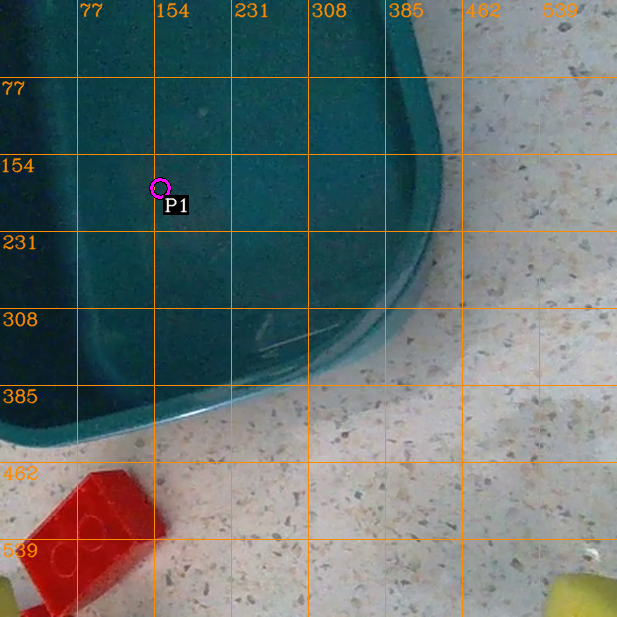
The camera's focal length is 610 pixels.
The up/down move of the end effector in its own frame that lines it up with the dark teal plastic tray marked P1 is 3.4 centimetres up.
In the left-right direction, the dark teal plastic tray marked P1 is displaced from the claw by 4.5 centimetres left.
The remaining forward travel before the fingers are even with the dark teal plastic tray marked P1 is 17.8 centimetres.
